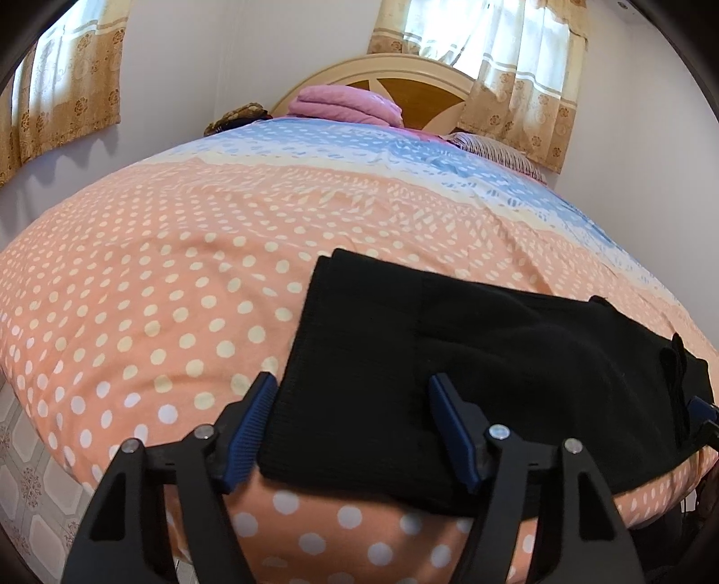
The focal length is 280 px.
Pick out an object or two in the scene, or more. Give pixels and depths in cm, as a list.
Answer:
- headboard (405, 77): 122.5 cm
- bed (157, 292): 13.8 cm
- folded pink blanket (346, 103): 109.1 cm
- striped pillow (494, 151): 121.0 cm

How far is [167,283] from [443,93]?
1.846 meters

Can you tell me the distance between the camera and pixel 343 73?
1.264m

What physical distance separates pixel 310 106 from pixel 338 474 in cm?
149.6

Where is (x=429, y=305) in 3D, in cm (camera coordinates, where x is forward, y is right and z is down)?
(13.7, 4.0, -0.1)

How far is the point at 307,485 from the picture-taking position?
79 mm

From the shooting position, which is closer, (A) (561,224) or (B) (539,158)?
(A) (561,224)

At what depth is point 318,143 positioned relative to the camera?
0.543m

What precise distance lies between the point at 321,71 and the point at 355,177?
5.308 feet

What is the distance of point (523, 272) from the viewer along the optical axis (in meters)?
0.230

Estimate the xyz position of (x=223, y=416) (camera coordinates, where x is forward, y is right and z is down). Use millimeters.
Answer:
(79, -42, 36)

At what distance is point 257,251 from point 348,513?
162 mm

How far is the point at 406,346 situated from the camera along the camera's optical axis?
0.394 feet

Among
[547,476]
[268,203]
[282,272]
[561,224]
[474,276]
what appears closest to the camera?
[547,476]

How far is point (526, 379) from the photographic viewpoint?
109 millimetres

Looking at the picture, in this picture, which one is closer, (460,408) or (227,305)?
(460,408)

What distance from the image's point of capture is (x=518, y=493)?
1.79 inches

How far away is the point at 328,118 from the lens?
1122 millimetres
